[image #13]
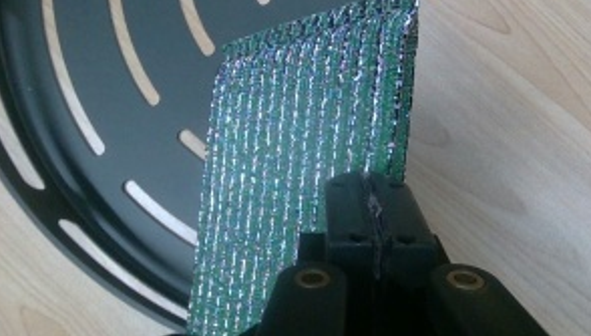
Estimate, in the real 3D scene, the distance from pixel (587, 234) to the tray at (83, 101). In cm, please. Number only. 27.2
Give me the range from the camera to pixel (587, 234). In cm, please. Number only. 20.3
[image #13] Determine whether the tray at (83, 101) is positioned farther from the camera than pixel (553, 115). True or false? True.
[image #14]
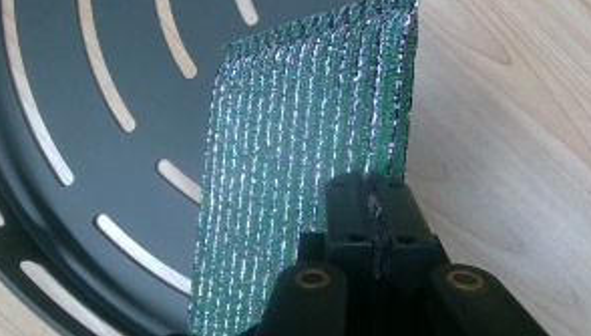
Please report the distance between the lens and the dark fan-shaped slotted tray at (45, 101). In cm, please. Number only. 22.8
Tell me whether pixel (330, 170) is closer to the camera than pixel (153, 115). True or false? True.
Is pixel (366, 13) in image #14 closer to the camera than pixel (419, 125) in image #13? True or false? True.
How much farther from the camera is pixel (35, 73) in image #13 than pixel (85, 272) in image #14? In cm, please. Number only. 4.2
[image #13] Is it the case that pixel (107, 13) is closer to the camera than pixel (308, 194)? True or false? False.
